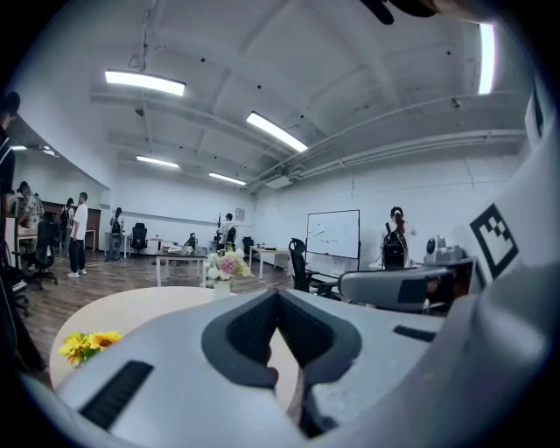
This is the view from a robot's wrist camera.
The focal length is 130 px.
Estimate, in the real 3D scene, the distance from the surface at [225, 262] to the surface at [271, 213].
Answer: 4.37m.
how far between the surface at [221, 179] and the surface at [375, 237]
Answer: 5.00m.
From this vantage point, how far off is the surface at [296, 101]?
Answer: 1.84m.
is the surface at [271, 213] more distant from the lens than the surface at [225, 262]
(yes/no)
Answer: Yes.
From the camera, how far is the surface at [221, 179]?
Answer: 4.54m.
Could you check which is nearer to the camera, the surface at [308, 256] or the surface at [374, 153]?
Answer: The surface at [374, 153].
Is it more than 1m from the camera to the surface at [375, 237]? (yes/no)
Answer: Yes.
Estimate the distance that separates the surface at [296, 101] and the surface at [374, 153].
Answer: 1.71m.
